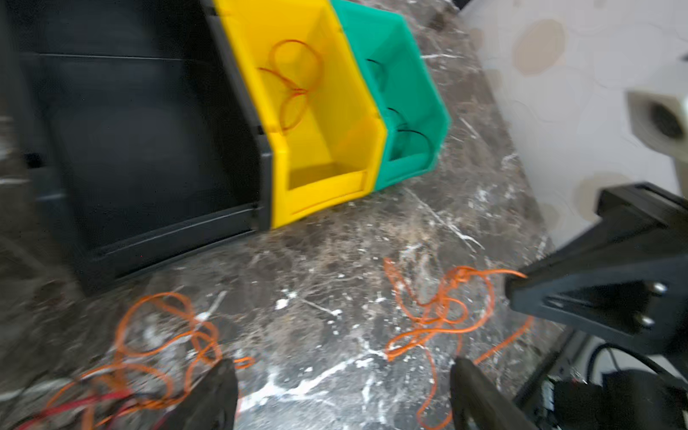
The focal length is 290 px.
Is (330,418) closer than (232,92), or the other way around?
(232,92)

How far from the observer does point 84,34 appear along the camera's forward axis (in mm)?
205

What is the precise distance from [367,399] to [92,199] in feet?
0.890

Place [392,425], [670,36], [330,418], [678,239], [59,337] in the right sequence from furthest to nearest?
[670,36]
[392,425]
[330,418]
[59,337]
[678,239]

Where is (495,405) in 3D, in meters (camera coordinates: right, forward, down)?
(0.038, 0.072, 0.045)

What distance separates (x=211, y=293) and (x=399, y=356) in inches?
7.87

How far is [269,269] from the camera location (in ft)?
0.839

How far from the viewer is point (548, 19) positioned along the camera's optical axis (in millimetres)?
611

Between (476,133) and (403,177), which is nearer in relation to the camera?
(403,177)

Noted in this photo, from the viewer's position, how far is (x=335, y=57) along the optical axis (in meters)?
0.285

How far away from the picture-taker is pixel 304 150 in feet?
1.014

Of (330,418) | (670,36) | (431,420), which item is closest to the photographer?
(330,418)

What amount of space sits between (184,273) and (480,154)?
20.15 inches

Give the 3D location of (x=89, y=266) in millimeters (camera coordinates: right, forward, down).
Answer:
(-137, 154, 26)

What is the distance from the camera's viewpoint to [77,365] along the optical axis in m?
0.174

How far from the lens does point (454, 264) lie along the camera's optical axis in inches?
15.83

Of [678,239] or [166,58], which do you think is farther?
[166,58]

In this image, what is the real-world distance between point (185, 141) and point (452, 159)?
391mm

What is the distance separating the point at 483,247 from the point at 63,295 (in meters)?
0.482

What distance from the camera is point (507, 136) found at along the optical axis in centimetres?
62.9

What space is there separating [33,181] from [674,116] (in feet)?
0.912

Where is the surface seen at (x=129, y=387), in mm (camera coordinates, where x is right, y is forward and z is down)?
(-137, 184, 103)

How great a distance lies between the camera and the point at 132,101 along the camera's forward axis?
0.749 feet
